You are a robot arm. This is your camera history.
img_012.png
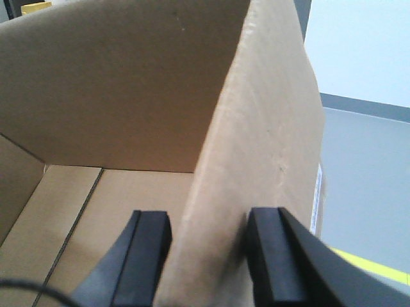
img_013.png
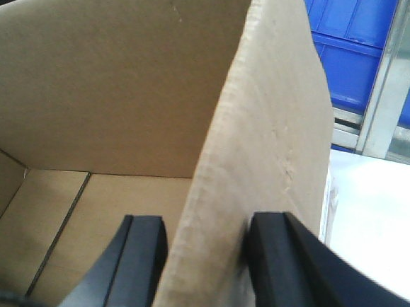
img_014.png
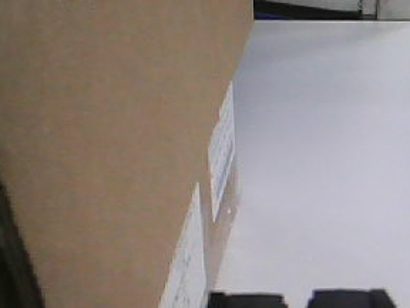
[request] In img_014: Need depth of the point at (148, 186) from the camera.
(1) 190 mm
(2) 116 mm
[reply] 1
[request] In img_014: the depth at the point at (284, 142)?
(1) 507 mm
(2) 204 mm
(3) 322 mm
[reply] 1
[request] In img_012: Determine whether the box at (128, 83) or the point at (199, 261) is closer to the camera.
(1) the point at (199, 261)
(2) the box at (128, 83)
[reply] 1
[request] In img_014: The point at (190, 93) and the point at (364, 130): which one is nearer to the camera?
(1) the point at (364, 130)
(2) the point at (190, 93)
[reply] 2
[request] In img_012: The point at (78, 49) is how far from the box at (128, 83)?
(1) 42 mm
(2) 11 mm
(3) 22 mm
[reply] 1
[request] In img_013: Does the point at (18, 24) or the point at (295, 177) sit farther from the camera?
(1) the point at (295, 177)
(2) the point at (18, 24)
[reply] 2
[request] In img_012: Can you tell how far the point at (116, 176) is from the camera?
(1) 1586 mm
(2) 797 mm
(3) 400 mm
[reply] 3
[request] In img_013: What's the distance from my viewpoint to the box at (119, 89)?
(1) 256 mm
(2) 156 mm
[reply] 1
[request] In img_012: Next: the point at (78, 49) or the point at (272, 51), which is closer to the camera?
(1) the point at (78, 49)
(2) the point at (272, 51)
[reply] 2
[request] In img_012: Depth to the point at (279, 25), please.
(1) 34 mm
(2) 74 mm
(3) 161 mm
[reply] 3
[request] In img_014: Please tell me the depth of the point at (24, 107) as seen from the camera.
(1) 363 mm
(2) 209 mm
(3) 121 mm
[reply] 3
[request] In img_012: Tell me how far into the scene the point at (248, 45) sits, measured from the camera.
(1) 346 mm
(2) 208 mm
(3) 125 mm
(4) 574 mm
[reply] 3
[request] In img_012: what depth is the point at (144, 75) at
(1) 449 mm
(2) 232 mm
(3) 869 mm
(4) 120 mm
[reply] 2
